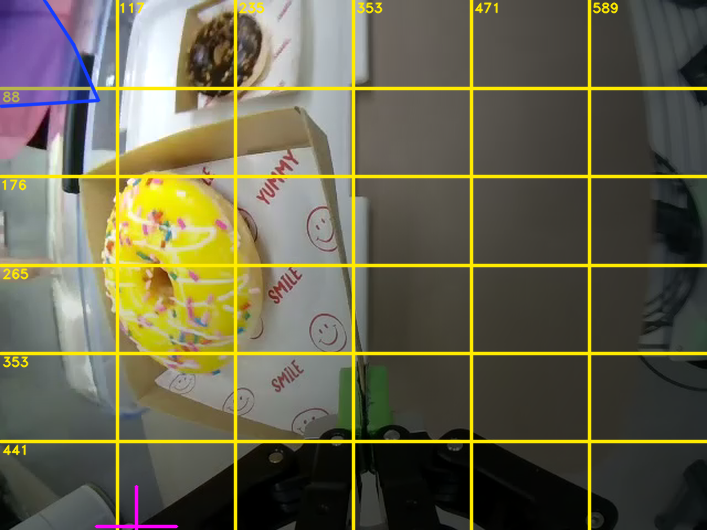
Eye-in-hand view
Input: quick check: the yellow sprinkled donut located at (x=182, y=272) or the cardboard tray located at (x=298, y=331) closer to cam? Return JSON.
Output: {"estimate": "yellow sprinkled donut"}
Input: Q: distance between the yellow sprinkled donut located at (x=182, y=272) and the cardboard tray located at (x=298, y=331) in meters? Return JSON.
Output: {"estimate_m": 0.058}
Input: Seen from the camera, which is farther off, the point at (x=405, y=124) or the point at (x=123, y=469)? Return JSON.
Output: {"estimate": "point at (x=123, y=469)"}
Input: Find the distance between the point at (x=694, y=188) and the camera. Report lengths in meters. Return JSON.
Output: {"estimate_m": 0.352}
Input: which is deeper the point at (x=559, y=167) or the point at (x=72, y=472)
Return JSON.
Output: {"estimate": "point at (x=72, y=472)"}
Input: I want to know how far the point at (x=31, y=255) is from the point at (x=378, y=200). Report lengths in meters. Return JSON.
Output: {"estimate_m": 2.749}
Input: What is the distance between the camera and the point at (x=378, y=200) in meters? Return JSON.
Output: {"estimate_m": 0.345}
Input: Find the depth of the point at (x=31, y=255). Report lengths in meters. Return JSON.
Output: {"estimate_m": 2.046}
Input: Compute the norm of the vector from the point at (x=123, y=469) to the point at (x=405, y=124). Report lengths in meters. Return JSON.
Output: {"estimate_m": 2.525}
